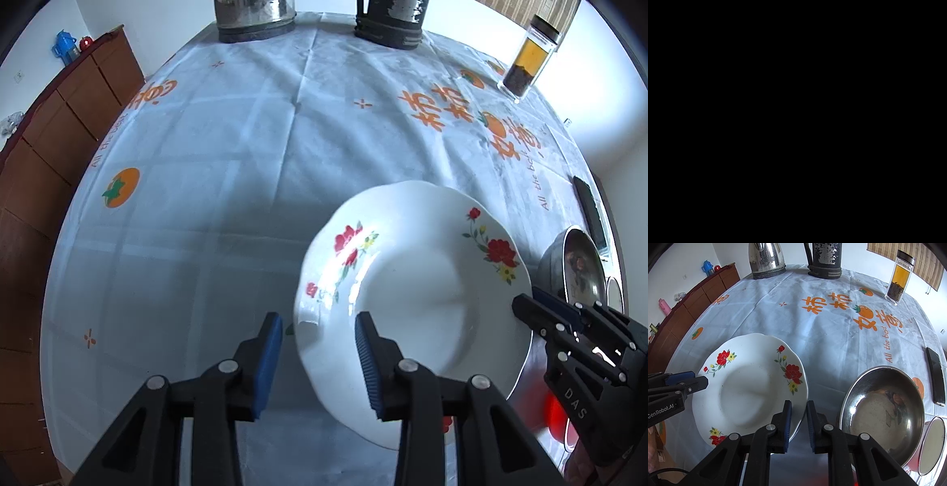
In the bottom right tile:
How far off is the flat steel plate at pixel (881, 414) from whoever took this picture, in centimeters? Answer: 12.1 cm
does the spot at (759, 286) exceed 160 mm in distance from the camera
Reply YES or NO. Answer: YES
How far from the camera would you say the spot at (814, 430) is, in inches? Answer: 2.9 in
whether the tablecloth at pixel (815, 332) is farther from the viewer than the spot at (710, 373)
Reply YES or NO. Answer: YES
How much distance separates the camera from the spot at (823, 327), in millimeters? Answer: 229 mm
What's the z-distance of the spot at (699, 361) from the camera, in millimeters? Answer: 223 mm
